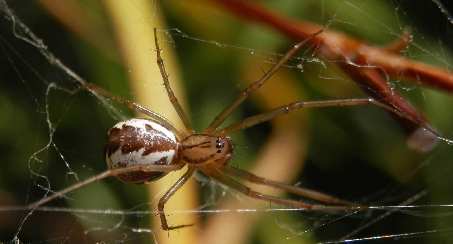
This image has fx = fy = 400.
breadth of the spider at (198, 151) (cm) = 0.9
max dimension of the spider at (198, 151) (cm) = 1.9
sensor-to-spider at (198, 151) distance (cm) = 1.9
